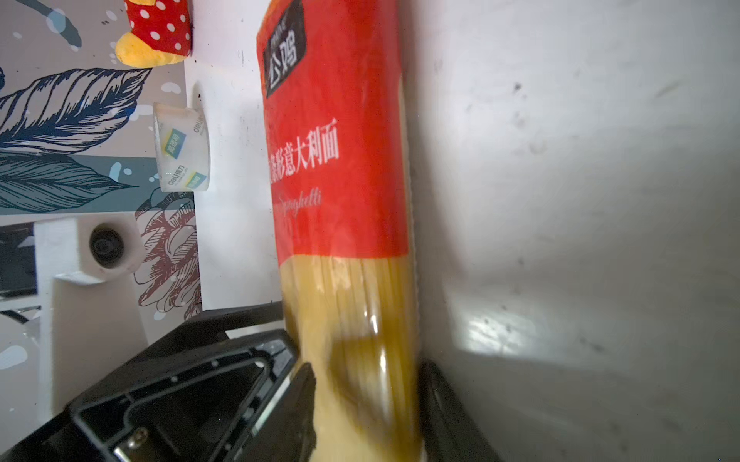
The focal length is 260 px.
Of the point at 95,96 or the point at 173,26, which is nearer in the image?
the point at 173,26

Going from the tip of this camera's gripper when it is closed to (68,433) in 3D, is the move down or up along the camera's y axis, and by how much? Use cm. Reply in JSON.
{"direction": "down", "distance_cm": 2.8}

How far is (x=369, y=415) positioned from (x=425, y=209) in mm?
67

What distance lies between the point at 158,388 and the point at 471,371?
124 mm

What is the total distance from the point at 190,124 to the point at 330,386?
349 millimetres

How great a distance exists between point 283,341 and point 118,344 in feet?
0.315

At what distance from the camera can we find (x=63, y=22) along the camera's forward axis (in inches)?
14.36

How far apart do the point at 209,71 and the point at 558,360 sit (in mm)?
380

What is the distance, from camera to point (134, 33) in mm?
302

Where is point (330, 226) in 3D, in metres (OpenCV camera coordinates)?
(-0.013, 0.000, 0.089)

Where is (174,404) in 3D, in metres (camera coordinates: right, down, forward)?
(-0.088, 0.075, 0.117)

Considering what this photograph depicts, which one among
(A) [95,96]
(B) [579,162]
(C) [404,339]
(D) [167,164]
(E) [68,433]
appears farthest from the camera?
(A) [95,96]

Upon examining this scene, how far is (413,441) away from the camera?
3.19 inches

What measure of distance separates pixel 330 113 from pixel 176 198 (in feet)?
1.735

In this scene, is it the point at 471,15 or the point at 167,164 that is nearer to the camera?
the point at 471,15

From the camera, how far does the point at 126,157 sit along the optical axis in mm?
430

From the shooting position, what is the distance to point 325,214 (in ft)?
0.296

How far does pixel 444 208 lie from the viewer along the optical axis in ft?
0.280

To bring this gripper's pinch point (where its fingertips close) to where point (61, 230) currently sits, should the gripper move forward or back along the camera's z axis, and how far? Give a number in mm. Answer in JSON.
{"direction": "forward", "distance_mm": 23}

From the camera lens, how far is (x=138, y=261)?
15.0cm

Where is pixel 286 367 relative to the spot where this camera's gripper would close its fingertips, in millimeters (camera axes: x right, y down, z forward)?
(-36, 9, 23)

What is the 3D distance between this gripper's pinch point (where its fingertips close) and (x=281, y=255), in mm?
63

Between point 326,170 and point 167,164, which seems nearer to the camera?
point 326,170

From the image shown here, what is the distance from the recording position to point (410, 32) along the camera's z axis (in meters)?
0.089

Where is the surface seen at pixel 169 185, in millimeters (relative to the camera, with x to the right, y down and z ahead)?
(-254, -50, 329)

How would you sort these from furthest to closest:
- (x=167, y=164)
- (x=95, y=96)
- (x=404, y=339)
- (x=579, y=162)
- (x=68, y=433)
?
(x=95, y=96) > (x=167, y=164) > (x=68, y=433) > (x=404, y=339) > (x=579, y=162)

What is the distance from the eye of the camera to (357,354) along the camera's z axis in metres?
0.086
